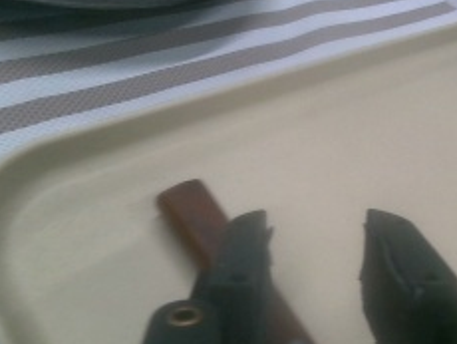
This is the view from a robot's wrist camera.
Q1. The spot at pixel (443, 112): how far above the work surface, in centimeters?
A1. 0.0

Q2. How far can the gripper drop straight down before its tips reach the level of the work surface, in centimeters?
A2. 3.0

